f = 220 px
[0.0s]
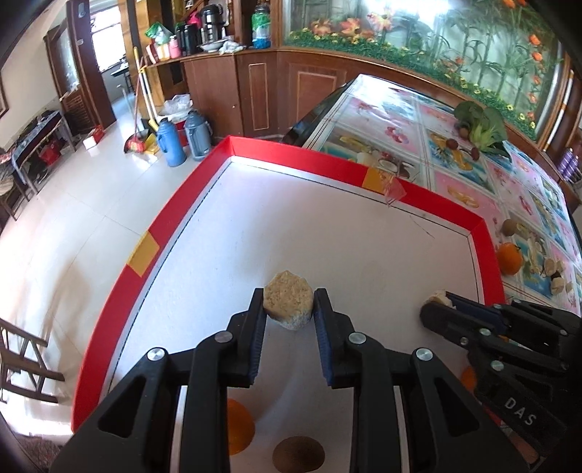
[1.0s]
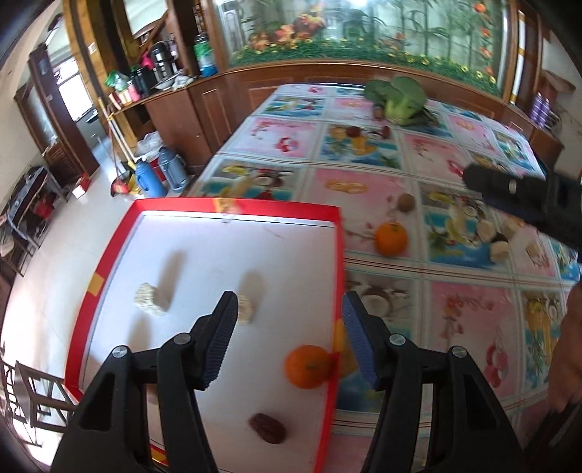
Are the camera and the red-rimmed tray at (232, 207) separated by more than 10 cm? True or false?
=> True
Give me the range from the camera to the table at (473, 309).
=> About 15.8 cm
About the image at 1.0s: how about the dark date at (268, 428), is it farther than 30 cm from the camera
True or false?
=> False
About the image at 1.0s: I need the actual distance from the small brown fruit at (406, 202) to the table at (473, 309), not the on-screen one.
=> About 14.0 cm
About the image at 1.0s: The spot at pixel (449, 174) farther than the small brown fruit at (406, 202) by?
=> About 4.1 cm
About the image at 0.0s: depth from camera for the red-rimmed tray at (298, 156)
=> About 17.9 cm
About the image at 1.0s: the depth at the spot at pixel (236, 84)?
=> About 108.6 cm
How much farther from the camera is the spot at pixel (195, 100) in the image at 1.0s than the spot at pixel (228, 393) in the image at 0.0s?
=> 98.7 cm
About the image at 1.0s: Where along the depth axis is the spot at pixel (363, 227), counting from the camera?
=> About 23.2 cm
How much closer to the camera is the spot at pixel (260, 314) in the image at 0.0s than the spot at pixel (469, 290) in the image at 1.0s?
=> 7.3 cm
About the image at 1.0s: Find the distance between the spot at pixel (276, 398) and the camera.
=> About 13.8 cm
